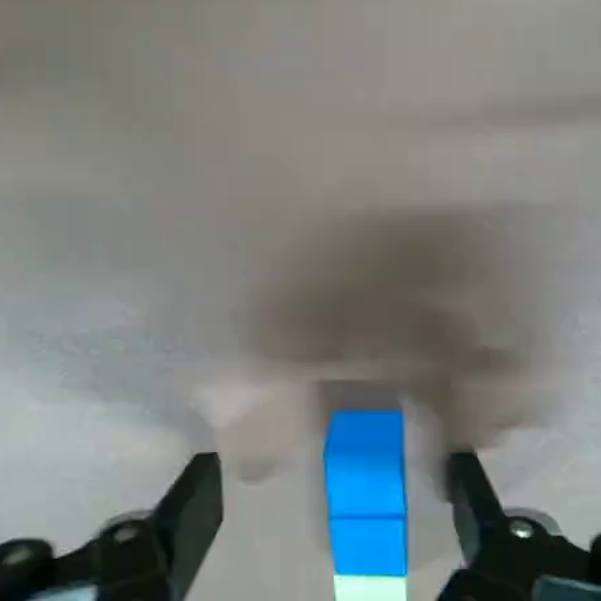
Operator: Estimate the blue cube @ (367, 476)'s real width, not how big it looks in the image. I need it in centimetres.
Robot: 1.8cm
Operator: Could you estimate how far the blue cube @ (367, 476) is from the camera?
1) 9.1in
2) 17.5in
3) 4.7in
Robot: 3) 4.7in
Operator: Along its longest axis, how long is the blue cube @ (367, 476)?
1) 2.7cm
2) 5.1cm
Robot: 1) 2.7cm
